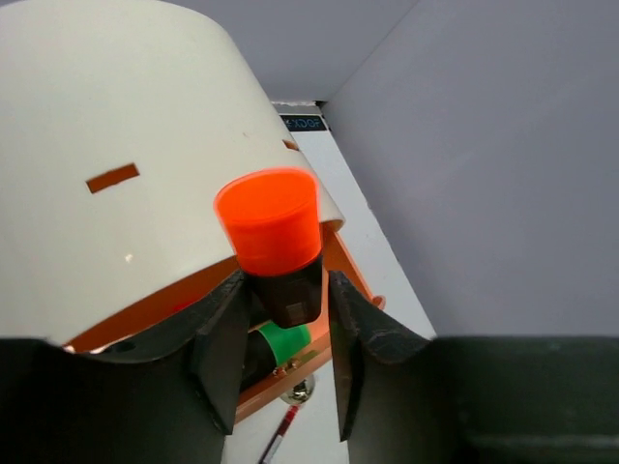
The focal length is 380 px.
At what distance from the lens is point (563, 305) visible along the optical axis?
0.52m

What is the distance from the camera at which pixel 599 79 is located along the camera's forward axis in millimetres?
447

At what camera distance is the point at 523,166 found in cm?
52.4

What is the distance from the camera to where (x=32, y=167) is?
171mm

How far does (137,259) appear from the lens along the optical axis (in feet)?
0.54

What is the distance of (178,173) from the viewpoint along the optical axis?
0.596 ft

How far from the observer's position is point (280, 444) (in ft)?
1.32

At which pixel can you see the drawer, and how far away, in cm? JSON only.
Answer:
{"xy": [338, 252], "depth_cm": 28.8}

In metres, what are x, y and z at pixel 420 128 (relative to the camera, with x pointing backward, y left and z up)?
(-0.625, -0.195, 0.178)

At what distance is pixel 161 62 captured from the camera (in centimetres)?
20.3

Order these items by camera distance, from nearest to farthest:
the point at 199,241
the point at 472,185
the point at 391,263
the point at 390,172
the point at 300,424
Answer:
the point at 199,241
the point at 300,424
the point at 472,185
the point at 391,263
the point at 390,172

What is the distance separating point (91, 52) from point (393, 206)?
57.4 centimetres

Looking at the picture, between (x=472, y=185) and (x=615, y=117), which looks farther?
(x=472, y=185)

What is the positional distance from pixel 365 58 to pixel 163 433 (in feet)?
2.33

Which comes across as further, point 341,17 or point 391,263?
point 391,263

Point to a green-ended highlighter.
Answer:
(282,342)

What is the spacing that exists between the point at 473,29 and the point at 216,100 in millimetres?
485

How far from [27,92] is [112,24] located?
0.06 meters

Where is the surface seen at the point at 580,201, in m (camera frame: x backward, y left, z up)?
(-0.483, -0.358, 0.044)
